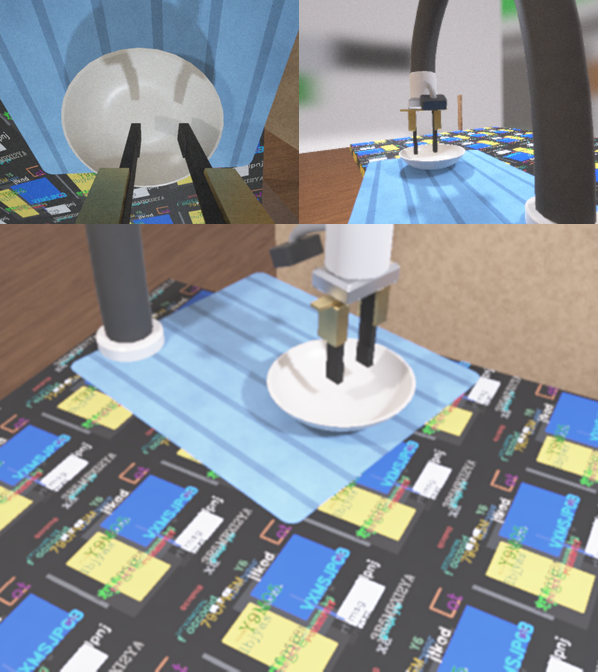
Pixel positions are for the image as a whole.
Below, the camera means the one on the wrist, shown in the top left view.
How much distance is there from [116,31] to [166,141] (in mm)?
153

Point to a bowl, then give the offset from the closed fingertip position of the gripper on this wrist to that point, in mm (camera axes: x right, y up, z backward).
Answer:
(146, 101), offset (-15, 36, -19)

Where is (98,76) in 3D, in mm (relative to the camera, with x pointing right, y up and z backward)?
(-53, 37, -127)

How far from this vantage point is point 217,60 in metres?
0.142

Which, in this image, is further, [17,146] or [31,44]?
[17,146]

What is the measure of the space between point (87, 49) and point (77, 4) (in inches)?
1.56

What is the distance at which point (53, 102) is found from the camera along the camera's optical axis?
0.549 feet

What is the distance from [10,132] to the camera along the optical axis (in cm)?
19.0

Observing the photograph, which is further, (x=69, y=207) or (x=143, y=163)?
(x=69, y=207)

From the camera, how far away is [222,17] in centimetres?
12.5

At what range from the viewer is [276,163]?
1.241 metres

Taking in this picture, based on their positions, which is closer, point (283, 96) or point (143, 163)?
point (143, 163)

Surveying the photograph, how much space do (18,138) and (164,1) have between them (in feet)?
0.896

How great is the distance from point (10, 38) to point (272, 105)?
0.874 m

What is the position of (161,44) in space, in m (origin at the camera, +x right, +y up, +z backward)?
(0.013, 0.074, -0.136)

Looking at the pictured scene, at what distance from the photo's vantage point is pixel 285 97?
20.41 inches

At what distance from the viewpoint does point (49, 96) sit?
0.538 feet

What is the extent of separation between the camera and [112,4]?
12.3 cm
